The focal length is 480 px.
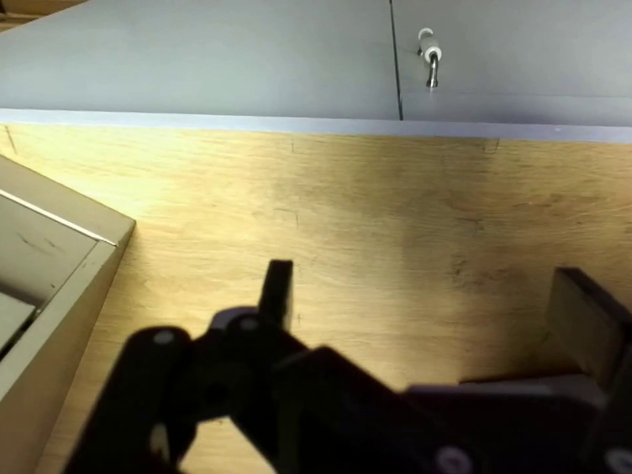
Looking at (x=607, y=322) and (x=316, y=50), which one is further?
(x=316, y=50)

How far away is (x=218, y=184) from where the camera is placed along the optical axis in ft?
1.28

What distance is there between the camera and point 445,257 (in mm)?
410

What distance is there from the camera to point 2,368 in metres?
0.28

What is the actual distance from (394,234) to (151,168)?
203 millimetres

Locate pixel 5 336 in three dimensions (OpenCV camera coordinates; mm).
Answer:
(-185, 59, 290)

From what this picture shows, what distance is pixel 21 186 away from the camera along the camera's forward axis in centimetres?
37.9

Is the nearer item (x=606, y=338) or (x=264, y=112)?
(x=606, y=338)

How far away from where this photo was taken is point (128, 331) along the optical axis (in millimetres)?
495

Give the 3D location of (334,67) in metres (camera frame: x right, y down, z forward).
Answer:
(0.015, -0.137, 0.390)

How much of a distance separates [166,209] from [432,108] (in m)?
0.23

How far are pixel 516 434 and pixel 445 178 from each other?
0.988 ft

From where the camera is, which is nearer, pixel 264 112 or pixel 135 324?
pixel 264 112

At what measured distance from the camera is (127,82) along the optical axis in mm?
388

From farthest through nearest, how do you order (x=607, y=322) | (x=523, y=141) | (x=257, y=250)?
(x=257, y=250)
(x=523, y=141)
(x=607, y=322)

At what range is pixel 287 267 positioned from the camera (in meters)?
0.16

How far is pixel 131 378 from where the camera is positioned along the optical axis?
99mm

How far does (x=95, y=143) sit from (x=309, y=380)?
34.9 cm

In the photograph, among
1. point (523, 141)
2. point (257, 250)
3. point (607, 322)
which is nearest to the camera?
point (607, 322)

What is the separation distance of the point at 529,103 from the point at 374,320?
229 millimetres

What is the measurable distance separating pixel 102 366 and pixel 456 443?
53.8cm

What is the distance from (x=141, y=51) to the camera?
0.41m

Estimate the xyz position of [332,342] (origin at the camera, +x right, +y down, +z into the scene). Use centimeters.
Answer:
(1.6, 10.4, 47.7)
